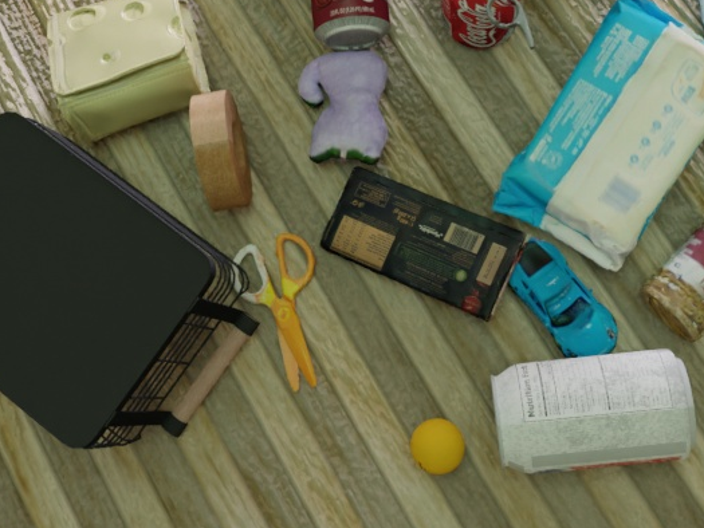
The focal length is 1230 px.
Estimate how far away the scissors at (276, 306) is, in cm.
96.5
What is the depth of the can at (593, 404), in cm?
88.5
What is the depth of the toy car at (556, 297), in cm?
93.5
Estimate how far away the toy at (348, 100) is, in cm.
100.2
